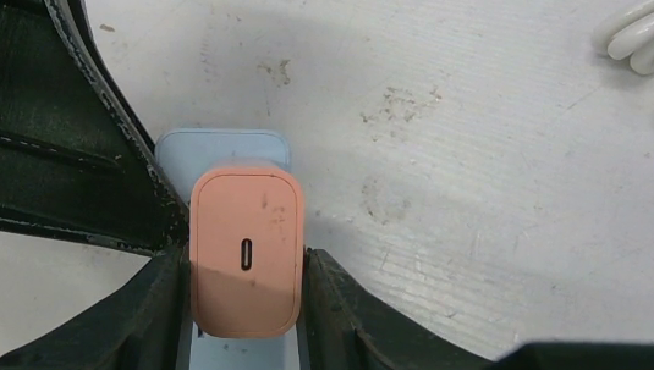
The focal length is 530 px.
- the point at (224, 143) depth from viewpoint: 16.5 centimeters
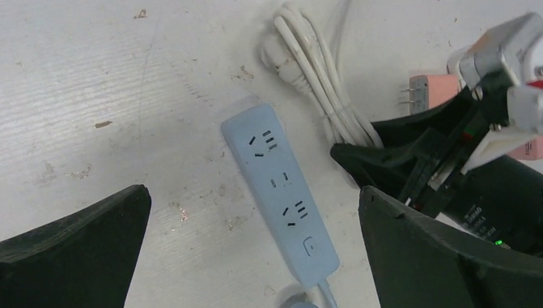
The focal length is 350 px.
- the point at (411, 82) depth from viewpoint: 38.7 centimeters
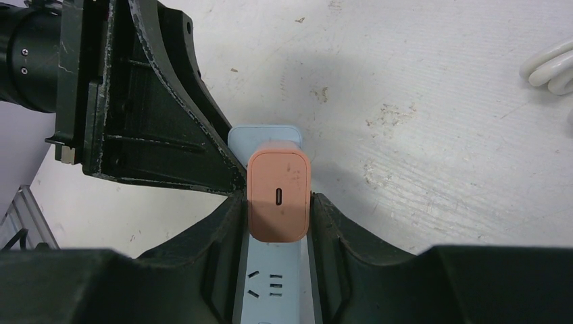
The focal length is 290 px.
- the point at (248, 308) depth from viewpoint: 18.3 centimeters
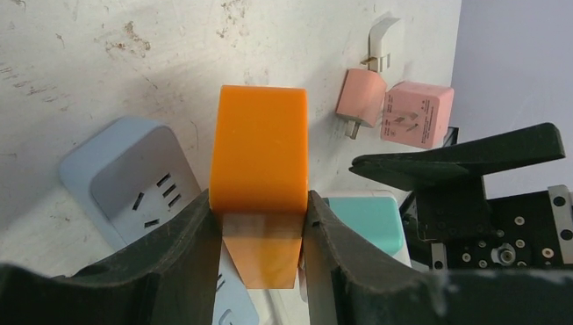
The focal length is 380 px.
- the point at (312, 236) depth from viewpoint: 10.4 centimeters
